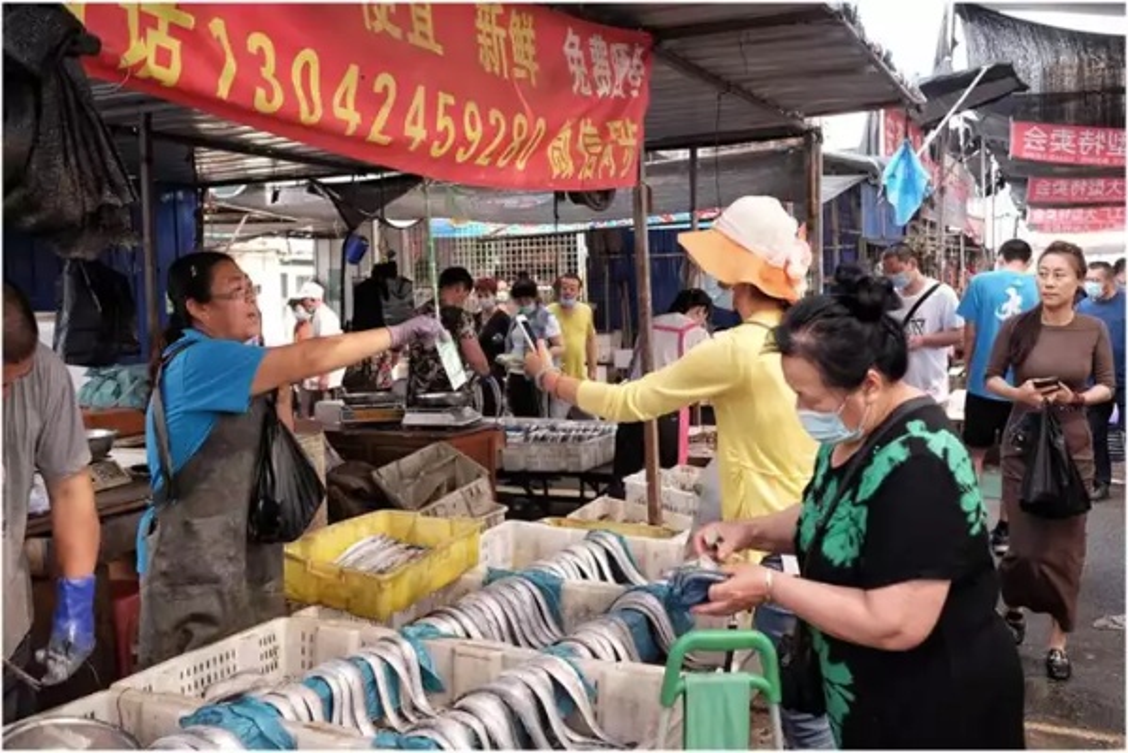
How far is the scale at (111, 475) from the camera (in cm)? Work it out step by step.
Edges: (92, 483), (130, 471)
True span ≈ 19.8 cm
Span in pixels = √((130 − 92)² + (483 − 471)²) = 40 px
Focal length ≈ 1000 px
Depth = focal length × true span / span in pixels = 1000 × 19.8 / 40 = 495.0 cm
